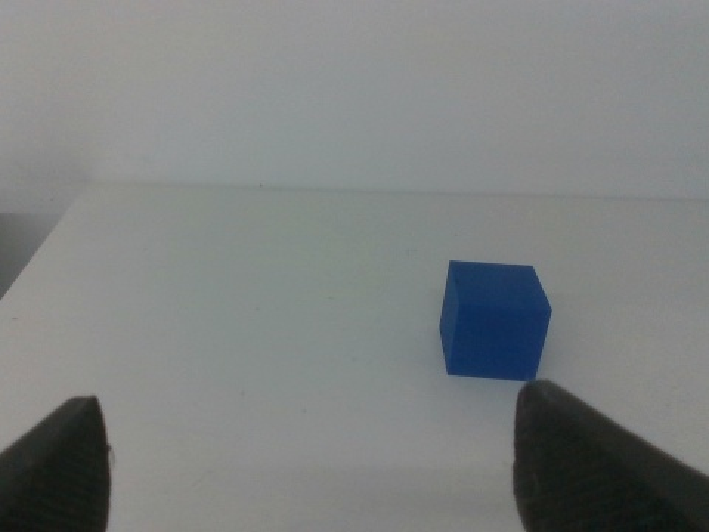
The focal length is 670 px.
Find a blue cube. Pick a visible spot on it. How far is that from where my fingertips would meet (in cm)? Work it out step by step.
Where the fingertips would meet: at (316, 439), depth ≈ 11.9 cm
Blue cube: at (497, 309), depth ≈ 36.3 cm
Ahead = object depth - fingertip depth = 36.3 - 11.9 = 24.4 cm
Right of the fingertips ≈ 10.6 cm
Down from the fingertips ≈ -0.7 cm
Distance = sqrt(ahead^2 + right^2 + down^2) = sqrt(24.4^2 + 10.6^2 + (-0.7)^2) = 26.6 cm
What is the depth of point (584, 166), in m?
0.613
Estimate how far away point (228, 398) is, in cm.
37.6
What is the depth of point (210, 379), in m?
0.389
